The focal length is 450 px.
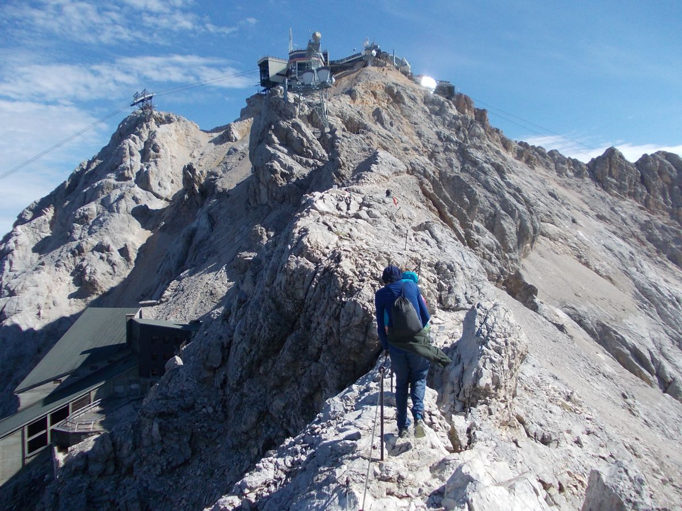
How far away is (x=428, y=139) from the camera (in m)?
40.2

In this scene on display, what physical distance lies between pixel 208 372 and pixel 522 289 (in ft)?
71.0

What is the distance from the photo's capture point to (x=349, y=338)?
41.3 feet

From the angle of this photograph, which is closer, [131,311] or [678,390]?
[678,390]

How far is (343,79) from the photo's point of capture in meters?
56.2

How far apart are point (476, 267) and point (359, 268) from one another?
26.1ft

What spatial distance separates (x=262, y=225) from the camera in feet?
118

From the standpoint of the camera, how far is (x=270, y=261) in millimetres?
17656

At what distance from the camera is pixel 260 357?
1572cm

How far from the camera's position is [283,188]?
3706 centimetres

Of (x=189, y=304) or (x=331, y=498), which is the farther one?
(x=189, y=304)

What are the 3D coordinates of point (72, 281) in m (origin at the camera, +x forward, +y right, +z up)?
(49.25, -29.13, -2.87)

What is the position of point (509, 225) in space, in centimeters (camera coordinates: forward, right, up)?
(3431, 1273, 225)

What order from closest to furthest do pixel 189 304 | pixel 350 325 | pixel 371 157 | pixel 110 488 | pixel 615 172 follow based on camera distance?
pixel 350 325 < pixel 110 488 < pixel 371 157 < pixel 189 304 < pixel 615 172

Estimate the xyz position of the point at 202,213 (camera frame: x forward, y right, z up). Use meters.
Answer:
(45.50, -13.92, 4.19)

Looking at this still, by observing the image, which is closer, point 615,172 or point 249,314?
point 249,314

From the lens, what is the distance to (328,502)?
5.72 m

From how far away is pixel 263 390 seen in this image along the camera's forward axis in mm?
15250

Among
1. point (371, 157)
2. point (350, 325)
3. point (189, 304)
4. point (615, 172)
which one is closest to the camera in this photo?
point (350, 325)

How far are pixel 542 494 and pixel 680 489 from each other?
6.19 m

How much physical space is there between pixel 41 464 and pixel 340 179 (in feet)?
77.9

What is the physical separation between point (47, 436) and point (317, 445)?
26.9m

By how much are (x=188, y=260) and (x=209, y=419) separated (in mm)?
26346
